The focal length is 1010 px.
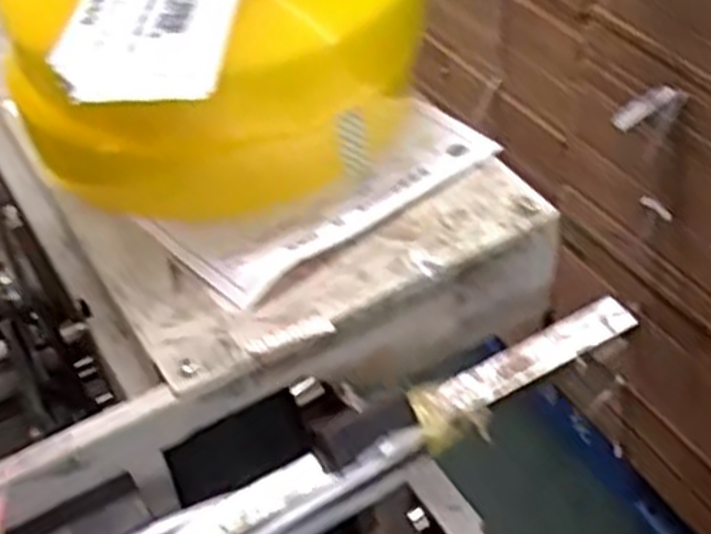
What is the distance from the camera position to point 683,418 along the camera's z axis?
1.317 metres

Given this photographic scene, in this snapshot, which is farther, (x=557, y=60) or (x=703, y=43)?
(x=557, y=60)

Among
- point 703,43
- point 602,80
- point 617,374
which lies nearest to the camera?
point 703,43

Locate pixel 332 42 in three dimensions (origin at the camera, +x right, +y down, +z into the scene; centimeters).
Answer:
(-1.4, -13.3, 60.8)

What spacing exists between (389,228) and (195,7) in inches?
7.16

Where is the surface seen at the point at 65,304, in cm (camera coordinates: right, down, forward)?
(-19.0, 2.5, 65.7)

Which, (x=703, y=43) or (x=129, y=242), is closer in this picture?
(x=129, y=242)

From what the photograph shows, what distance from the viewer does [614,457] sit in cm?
157.1

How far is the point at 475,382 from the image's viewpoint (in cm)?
59.0

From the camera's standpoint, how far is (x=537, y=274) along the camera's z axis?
63.9cm

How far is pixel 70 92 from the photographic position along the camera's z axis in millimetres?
561

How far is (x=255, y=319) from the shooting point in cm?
56.9

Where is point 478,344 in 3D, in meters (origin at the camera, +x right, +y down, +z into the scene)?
(0.081, 0.051, 0.663)

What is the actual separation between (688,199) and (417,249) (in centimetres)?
64.0

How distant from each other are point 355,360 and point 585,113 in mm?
747

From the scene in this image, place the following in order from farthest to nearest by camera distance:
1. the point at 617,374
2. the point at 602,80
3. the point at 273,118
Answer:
1. the point at 617,374
2. the point at 602,80
3. the point at 273,118

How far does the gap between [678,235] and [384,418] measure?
735 millimetres

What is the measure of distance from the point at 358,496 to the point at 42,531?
171 mm

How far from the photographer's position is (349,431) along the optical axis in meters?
0.552

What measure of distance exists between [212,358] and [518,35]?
904 mm

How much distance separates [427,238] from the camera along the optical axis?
60.7 cm

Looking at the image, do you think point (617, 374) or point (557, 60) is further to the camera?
point (617, 374)

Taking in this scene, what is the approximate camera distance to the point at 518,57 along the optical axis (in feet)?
4.415
